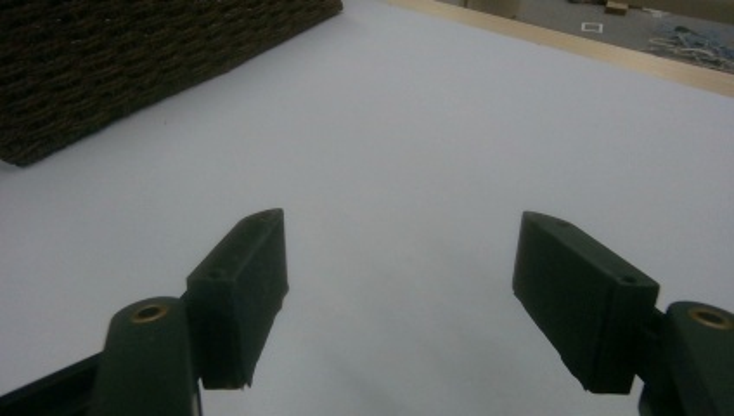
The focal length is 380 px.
From this vantage point, how far off is the spot at x=615, y=399 in cm? No need to be exact.
16cm.
Tell me the distance from the viewpoint to the spot at x=585, y=82. (Unit: cm) No need to be exact.
34cm.
For the spot at x=89, y=387 and the spot at x=59, y=326, which is farther from the camera?
The spot at x=59, y=326.
How far does the camera sit from the spot at x=309, y=73 in cm? No need to be exact.
37cm.
Looking at this photo, is the spot at x=248, y=203 or the spot at x=270, y=271 farther from where the picture was taken?
The spot at x=248, y=203.
